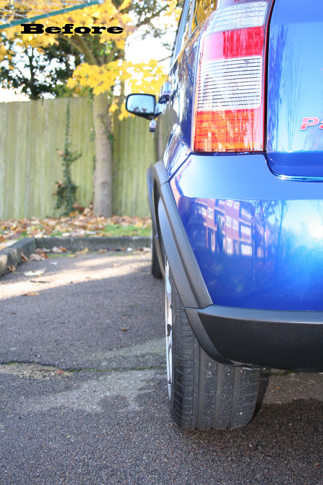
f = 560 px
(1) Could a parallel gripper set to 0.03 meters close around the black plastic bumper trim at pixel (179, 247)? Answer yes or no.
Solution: No.
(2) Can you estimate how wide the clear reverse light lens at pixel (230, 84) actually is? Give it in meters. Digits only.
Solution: 0.15
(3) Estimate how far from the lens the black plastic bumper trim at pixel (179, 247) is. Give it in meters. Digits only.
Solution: 1.38
